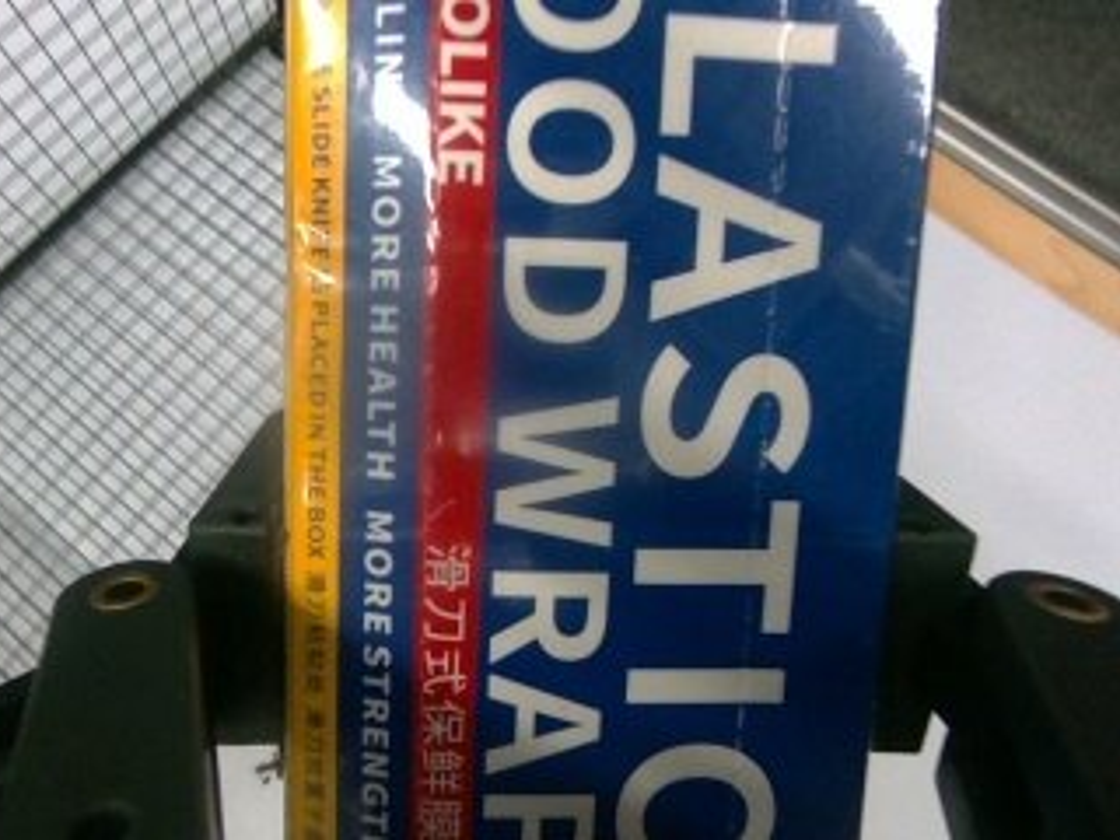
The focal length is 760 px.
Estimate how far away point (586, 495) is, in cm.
6.3
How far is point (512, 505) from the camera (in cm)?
6.3
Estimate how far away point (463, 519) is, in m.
0.063
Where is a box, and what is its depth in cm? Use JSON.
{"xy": [607, 183], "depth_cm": 6.0}
